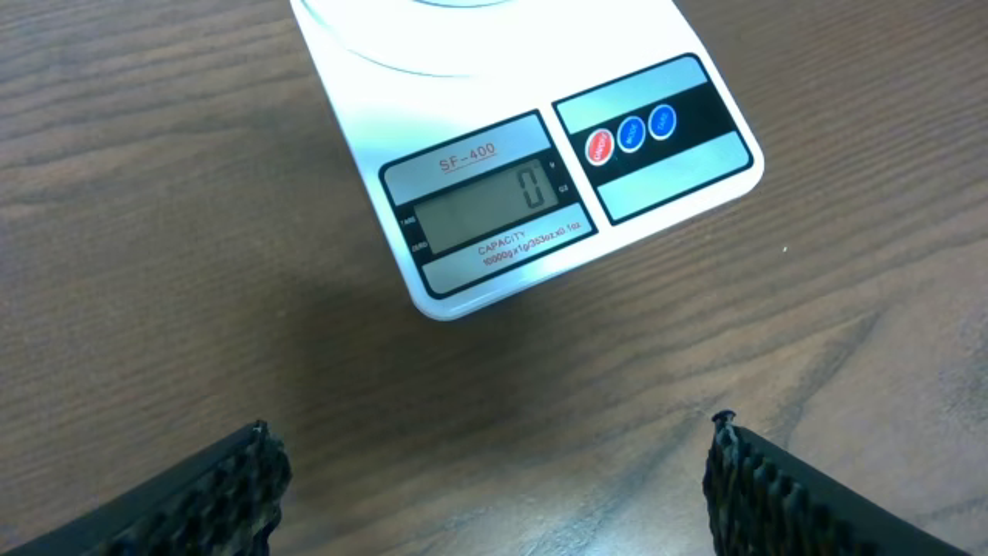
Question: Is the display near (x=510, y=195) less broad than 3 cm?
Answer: yes

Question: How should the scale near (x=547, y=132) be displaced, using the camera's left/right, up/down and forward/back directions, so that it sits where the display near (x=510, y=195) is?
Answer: left by 1.5 cm, down by 2.6 cm, back by 0.6 cm

